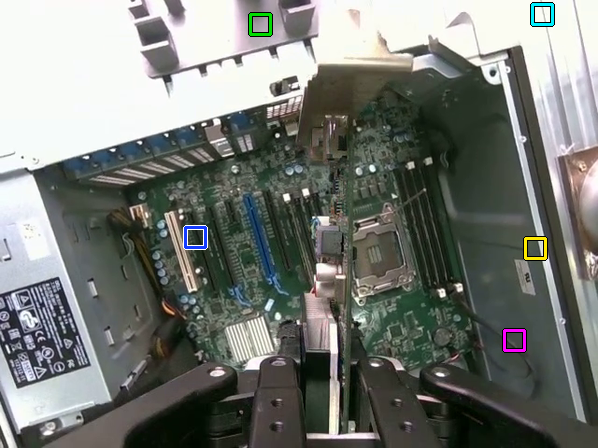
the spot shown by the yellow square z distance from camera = 27 centimeters.
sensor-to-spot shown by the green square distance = 40 centimeters.
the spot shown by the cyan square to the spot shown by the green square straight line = 33 centimeters.
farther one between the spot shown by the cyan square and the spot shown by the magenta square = The spot shown by the cyan square.
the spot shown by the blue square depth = 39 centimeters.
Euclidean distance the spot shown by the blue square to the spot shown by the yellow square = 31 centimeters.
